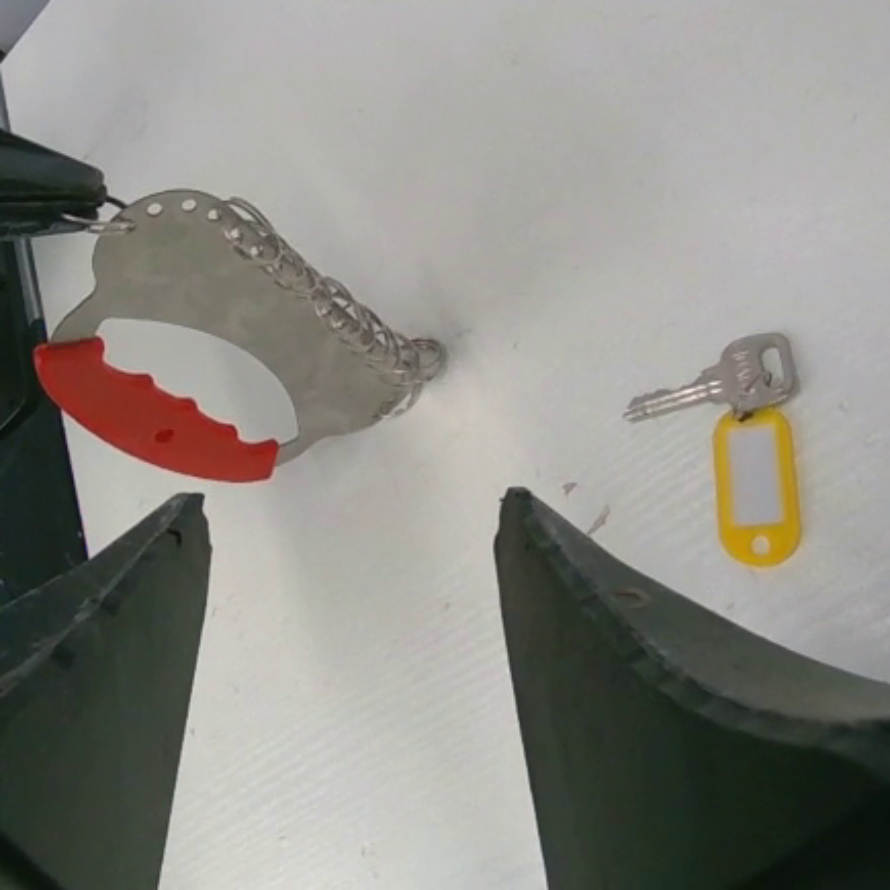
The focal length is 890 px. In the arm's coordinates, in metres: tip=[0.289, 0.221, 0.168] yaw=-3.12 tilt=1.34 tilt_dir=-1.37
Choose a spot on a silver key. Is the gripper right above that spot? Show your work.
Silver key: at (735, 383)
Spot straight below the gripper: (674, 626)
Offset right in the picture ≈ 0.030 m
Offset up in the picture ≈ 0.070 m
Picture right, in the arm's axes = (cos(yaw), sin(yaw)) = (cos(-3.12), sin(-3.12)) = (-1.000, -0.022)
Picture up, in the arm's axes = (-sin(yaw), cos(yaw)) = (0.022, -1.000)
Move = offset right × picture right + offset up × picture up = 0.030 × (-1.000, -0.022) + 0.070 × (0.022, -1.000) = (-0.028, -0.071) m
Goal = tip + move = (0.289, 0.221) + (-0.028, -0.071) = (0.261, 0.150) m
Length of the move = √((-0.028)² + (-0.071)²) = 0.076 m
Lined up (within 0.02 m)? 0.076 ≥ 0.02, so no
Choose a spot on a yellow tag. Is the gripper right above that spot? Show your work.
Yellow tag: at (751, 440)
Spot straight below the gripper: (674, 626)
Offset right in the picture ≈ 0.031 m
Offset up in the picture ≈ 0.051 m
Picture right, in the arm's axes = (cos(yaw), sin(yaw)) = (cos(-3.12), sin(-3.12)) = (-1.000, -0.022)
Picture up, in the arm's axes = (-sin(yaw), cos(yaw)) = (0.022, -1.000)
Move = offset right × picture right + offset up × picture up = 0.031 × (-1.000, -0.022) + 0.051 × (0.022, -1.000) = (-0.030, -0.052) m
Goal = tip + move = (0.289, 0.221) + (-0.030, -0.052) = (0.259, 0.169) m
Length of the move = √((-0.030)² + (-0.052)²) = 0.060 m
Lined up (within 0.02 m)? 0.060 ≥ 0.02, so no
